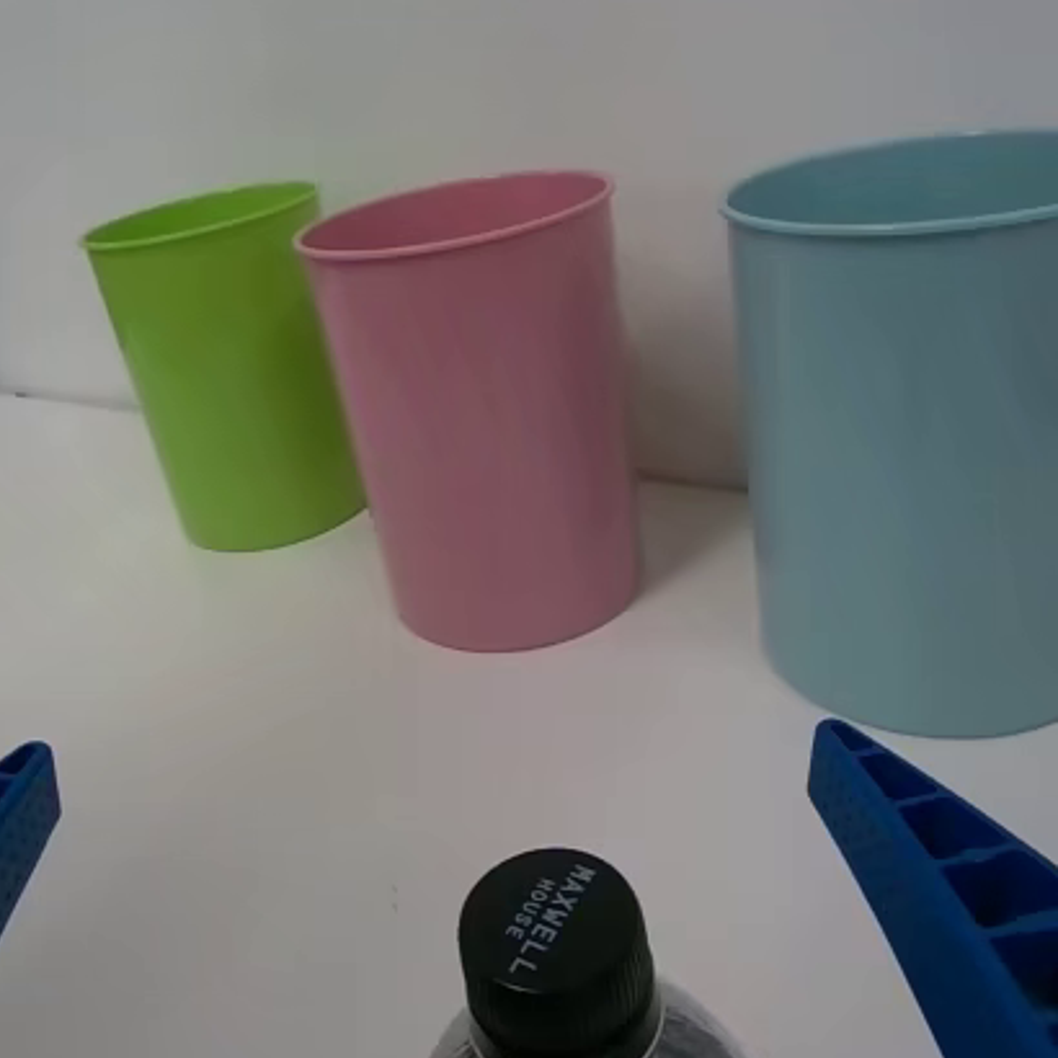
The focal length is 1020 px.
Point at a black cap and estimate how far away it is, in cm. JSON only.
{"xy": [561, 958], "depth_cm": 15.2}
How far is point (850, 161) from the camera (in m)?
0.473
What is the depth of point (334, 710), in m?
0.524
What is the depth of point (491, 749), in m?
0.475
